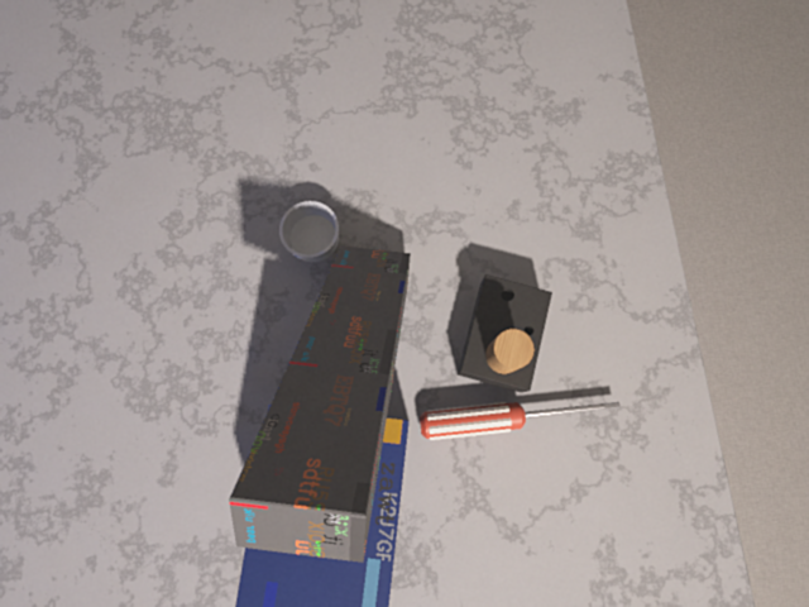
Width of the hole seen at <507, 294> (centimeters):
0.8
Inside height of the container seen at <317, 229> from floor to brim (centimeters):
1.5
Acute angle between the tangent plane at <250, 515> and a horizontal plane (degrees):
44
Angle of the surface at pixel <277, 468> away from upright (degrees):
44
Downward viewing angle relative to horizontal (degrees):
78
